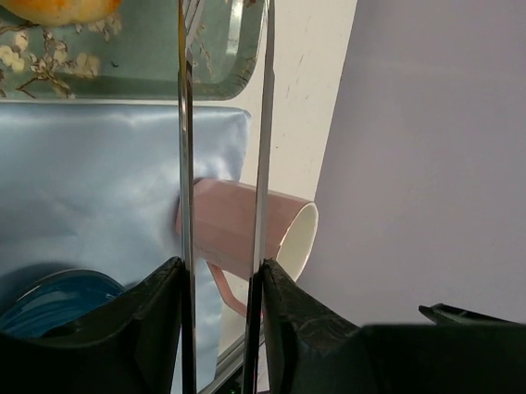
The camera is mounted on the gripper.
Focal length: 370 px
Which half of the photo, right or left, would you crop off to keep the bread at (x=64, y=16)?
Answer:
right
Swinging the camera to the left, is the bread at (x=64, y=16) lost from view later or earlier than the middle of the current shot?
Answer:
later
